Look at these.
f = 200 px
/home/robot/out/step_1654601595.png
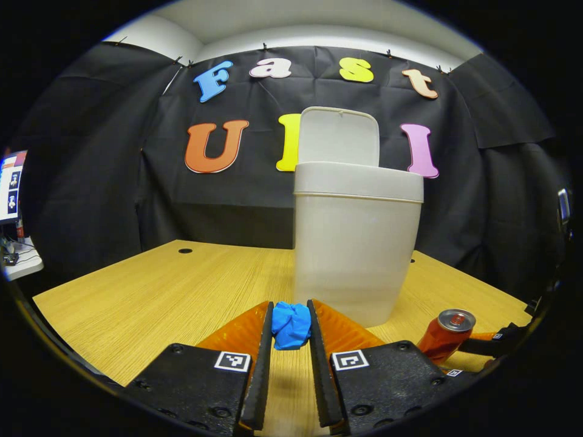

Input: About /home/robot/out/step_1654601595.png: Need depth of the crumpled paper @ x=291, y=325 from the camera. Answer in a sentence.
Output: It's roughly 0.111 m from the lens.
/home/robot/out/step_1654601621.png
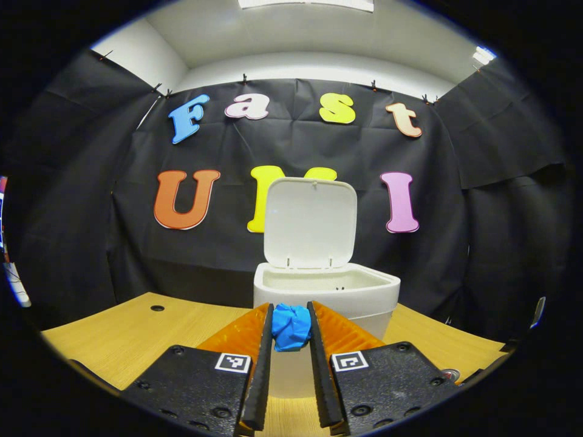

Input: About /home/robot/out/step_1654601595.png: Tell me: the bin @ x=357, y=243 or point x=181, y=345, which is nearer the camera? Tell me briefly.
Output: Closer: point x=181, y=345
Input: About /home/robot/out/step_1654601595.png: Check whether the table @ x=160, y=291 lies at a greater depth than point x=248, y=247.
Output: No.
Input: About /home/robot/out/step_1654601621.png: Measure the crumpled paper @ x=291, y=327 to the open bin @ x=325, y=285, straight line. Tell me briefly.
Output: Roughly 0.264 m.
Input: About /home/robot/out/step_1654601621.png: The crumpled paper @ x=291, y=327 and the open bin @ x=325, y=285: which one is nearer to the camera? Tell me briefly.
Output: Looks like the crumpled paper.
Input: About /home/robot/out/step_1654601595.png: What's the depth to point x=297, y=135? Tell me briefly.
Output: 0.709 m from the camera.
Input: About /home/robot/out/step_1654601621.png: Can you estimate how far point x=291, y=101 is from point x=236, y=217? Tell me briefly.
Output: approx 0.666 m
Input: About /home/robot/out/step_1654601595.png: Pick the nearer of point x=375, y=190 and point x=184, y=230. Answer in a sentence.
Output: Pretty sure it's point x=375, y=190.
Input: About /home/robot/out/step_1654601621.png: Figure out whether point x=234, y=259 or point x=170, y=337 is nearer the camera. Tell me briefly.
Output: Closer: point x=170, y=337
